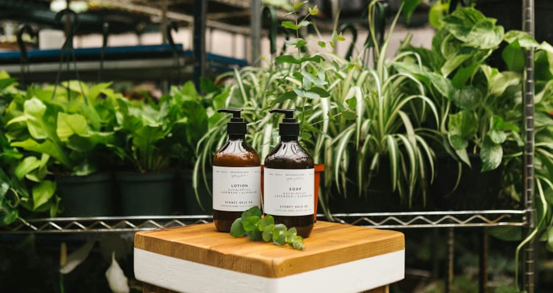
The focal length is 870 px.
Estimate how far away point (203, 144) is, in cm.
191.4
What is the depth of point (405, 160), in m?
1.809
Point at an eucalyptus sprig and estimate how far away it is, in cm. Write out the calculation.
Location: (265, 229)
Opposite edges: (234, 220), (304, 244)
Apparent span = sqrt((304 - 234)^2 + (244 - 220)^2) = 74 px
Physical span: about 11.7 cm
Depth = focal length * physical span / apparent span = 870 * 11.7 / 74 = 137.6 cm
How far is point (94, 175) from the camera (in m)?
1.848
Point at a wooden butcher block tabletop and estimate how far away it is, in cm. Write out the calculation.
Location: (269, 254)
Opposite edges: (136, 247), (404, 247)
Apparent span = 404 - 136 = 268 px
Physical span: about 41.9 cm
Depth = focal length * physical span / apparent span = 870 * 41.9 / 268 = 136.0 cm
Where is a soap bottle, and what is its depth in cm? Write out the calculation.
Location: (290, 179)
Opposite edges: (284, 110), (297, 234)
Apparent span = sqrt((297 - 284)^2 + (234 - 110)^2) = 125 px
Physical span: about 19.9 cm
Depth = focal length * physical span / apparent span = 870 * 19.9 / 125 = 138.5 cm
